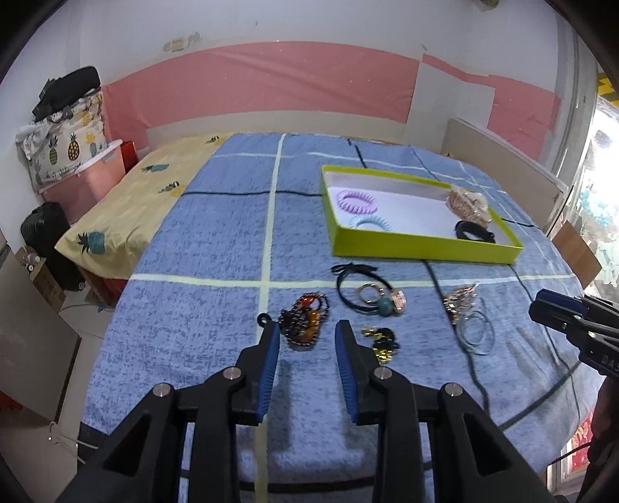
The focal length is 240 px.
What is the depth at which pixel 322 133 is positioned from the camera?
51.40 inches

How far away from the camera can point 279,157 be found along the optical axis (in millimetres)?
403

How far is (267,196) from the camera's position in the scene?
297 mm

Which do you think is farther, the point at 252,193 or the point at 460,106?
the point at 460,106

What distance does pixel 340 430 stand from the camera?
0.12 m

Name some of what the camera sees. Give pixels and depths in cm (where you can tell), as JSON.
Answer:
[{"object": "blue checked bedspread", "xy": [193, 240], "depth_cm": 22.8}, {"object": "lilac coil hair tie", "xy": [356, 201]}, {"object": "shallow lime-green cardboard tray", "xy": [421, 248], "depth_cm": 21.6}, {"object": "dark brown-and-amber beaded bracelet", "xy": [306, 322]}]

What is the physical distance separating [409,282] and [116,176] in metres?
1.46

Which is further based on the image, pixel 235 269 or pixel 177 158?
pixel 177 158

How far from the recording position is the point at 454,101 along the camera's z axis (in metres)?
1.05

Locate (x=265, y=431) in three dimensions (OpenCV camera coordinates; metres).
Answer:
(-0.024, 0.097, 0.113)

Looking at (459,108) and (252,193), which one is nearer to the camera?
(252,193)

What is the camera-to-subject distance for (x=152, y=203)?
736 mm

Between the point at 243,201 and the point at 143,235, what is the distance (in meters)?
0.54

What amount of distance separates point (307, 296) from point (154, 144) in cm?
175.0

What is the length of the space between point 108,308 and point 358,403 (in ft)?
4.18

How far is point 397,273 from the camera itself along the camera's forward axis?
0.705ft

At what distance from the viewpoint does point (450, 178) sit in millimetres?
440

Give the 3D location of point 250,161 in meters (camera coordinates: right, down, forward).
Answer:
(-0.098, -0.187, 0.387)
